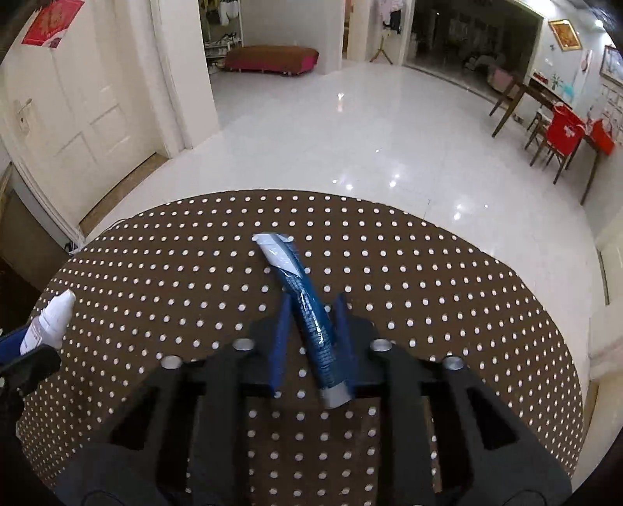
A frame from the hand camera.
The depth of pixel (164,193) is 1.181 metres.
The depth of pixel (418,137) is 1.547 metres.
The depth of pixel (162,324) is 0.103 metres.
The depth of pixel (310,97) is 1.916 metres.
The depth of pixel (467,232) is 1.038 metres.
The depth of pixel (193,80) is 1.134 metres.
